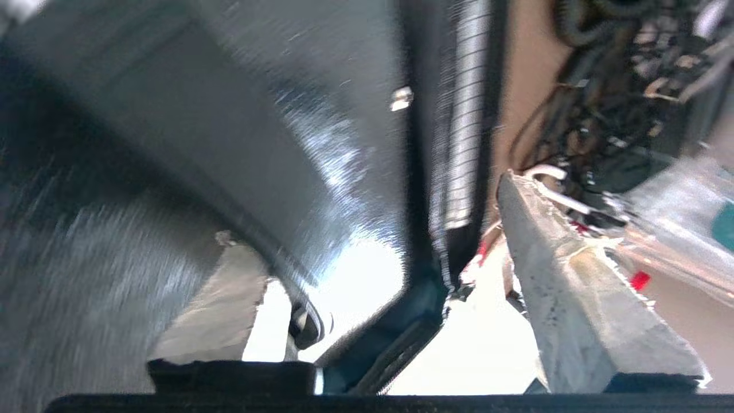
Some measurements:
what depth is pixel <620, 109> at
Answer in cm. It's about 62.8 cm away.
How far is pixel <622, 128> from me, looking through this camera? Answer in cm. Maybe 65.6 cm.
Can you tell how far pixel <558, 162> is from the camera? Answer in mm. I'd say 592 mm.
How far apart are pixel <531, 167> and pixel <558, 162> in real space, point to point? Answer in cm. Roughly 6.5 cm.
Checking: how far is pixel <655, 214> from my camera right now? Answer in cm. Depth: 49.1 cm.
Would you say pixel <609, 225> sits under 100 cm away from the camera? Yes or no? yes
